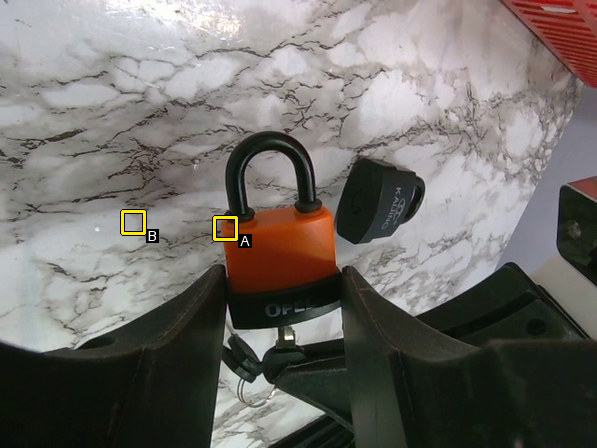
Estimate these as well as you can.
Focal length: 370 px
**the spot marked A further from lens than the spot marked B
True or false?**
false

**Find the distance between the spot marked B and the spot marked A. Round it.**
7 centimetres

